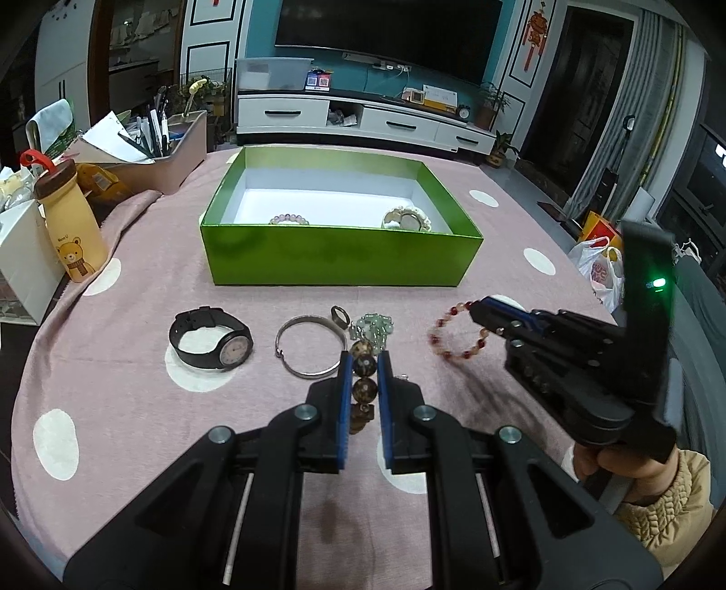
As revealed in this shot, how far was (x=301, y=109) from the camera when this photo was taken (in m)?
1.50

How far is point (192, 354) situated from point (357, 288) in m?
0.17

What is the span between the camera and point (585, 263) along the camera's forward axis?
2.666 ft

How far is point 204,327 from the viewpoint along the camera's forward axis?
22.0cm

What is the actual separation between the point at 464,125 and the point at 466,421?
2.25 m

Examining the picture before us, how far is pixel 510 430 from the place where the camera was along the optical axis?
61 mm

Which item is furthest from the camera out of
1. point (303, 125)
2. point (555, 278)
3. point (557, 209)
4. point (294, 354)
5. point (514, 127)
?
point (514, 127)

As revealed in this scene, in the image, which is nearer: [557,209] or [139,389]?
[139,389]

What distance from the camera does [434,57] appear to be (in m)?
1.55

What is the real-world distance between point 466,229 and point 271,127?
173.7 centimetres

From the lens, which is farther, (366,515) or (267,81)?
(267,81)

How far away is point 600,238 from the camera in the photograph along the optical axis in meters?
0.81

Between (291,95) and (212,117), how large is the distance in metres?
0.53

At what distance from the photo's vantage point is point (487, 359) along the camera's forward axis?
0.26 m

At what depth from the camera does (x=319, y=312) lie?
0.26 metres

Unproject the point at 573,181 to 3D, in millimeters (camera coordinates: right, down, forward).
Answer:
(2154, -1087, 2105)

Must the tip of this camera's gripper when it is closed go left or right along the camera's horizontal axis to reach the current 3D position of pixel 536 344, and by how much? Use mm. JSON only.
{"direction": "right", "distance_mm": 105}

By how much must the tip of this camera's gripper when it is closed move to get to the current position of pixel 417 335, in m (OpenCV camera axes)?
(0.052, 0.011, 0.130)

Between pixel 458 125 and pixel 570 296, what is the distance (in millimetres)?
1974

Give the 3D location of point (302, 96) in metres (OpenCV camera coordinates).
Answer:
(-0.384, -1.205, 1.434)

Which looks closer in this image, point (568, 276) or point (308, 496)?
point (308, 496)

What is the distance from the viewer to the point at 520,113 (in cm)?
204.2

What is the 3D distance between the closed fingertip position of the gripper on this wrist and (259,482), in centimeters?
8.7

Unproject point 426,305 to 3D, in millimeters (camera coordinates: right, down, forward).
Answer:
(67, 19, 290)

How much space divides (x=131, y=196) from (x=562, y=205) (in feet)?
9.50

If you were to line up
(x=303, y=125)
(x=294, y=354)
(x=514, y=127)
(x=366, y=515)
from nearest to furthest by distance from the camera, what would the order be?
(x=366, y=515), (x=294, y=354), (x=303, y=125), (x=514, y=127)

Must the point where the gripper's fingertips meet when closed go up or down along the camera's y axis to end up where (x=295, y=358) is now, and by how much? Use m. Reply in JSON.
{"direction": "down", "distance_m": 0.024}
